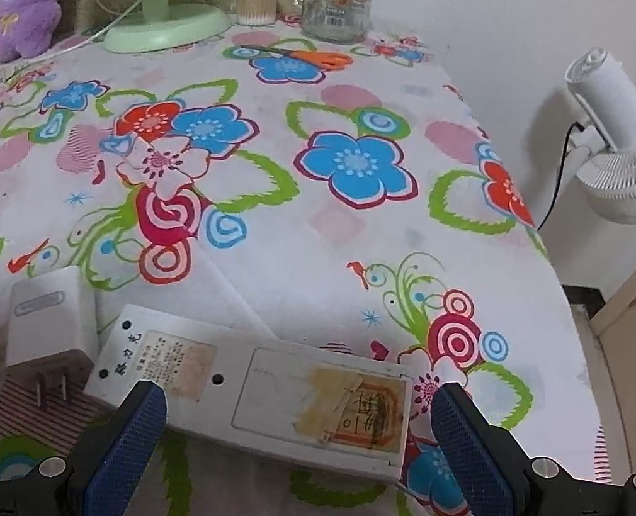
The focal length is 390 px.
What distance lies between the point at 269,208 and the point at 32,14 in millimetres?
533

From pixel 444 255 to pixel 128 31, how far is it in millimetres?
454

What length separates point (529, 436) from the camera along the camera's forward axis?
14.3 centimetres

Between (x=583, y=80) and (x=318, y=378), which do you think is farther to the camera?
(x=583, y=80)

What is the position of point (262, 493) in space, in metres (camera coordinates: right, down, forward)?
(-0.020, 0.086, 0.122)

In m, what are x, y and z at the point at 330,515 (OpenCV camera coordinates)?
(0.006, 0.093, 0.118)

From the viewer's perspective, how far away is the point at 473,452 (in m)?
0.081

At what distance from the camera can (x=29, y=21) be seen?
370mm

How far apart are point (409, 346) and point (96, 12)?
2.220 feet

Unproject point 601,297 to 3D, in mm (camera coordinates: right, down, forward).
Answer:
(964, 116, 1053)

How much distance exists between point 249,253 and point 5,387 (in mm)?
142

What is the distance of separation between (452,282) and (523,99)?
1.975 feet

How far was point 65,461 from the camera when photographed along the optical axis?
65mm

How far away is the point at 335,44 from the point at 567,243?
32.77 inches

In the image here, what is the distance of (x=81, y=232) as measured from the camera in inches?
7.61

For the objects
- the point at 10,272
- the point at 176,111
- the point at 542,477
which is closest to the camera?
the point at 542,477

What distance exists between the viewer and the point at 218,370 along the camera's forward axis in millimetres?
132

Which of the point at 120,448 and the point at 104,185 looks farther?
the point at 104,185

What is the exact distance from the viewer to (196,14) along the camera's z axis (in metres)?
0.425

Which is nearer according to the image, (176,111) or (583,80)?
(176,111)

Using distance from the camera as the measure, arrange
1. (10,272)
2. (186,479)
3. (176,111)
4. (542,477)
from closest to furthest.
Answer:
(542,477) < (186,479) < (10,272) < (176,111)

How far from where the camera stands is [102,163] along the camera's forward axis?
0.235 m

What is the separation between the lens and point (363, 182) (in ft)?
0.792
